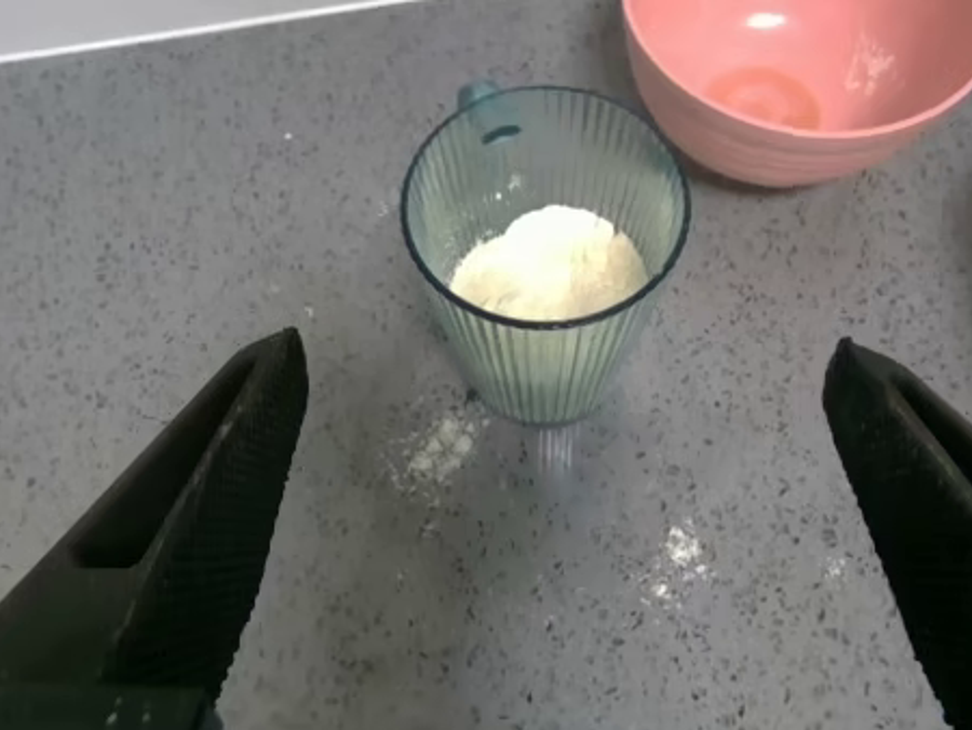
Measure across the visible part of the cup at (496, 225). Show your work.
Real size ≈ 8.2 cm
Opposite edges: (406, 179), (651, 306)
Size in pixels = √((651 - 406)² + (306 - 179)²) = 276 px
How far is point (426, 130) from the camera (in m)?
0.35
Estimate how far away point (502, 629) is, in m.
0.26
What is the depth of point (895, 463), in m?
0.10
